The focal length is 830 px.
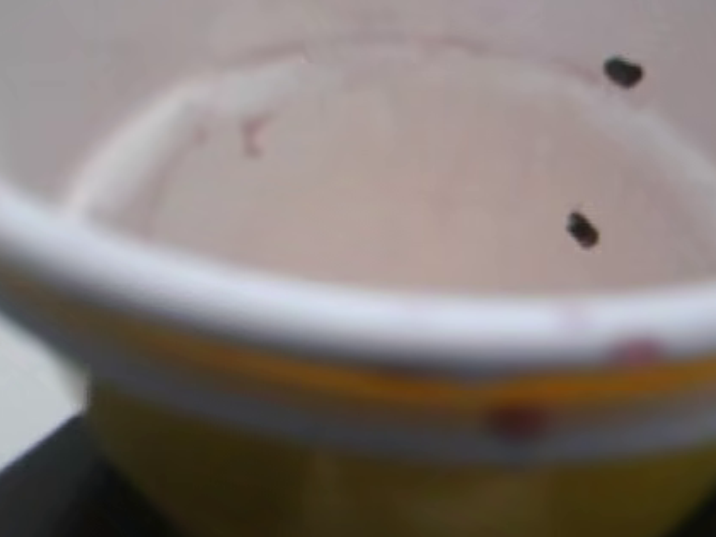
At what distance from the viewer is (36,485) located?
8.3cm

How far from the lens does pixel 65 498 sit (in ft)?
0.265

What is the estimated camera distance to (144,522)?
9.4 centimetres

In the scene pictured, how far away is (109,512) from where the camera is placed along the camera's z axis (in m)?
0.086

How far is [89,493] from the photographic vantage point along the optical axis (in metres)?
0.082
